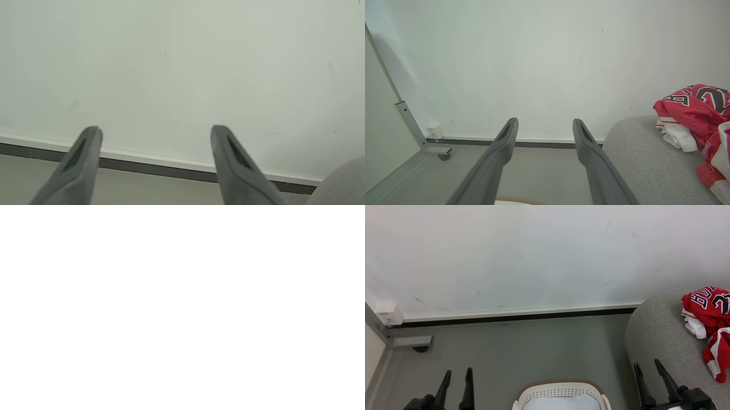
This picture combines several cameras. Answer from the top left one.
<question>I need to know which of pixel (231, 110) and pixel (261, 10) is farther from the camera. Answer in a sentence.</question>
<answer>Pixel (231, 110) lies farther out.</answer>
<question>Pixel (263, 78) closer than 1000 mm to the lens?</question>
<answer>Yes.</answer>
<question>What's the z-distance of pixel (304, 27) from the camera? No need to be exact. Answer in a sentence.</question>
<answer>The camera is 676 mm from pixel (304, 27).</answer>
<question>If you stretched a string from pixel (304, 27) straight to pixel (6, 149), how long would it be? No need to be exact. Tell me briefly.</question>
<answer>Just about 831 mm.</answer>
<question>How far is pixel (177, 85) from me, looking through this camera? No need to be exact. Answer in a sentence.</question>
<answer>I'd estimate 694 mm.</answer>
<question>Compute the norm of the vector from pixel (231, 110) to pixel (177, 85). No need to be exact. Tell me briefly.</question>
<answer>169 mm or so.</answer>
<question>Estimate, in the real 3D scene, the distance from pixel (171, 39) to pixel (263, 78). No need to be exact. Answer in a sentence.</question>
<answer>That's roughly 264 mm.</answer>
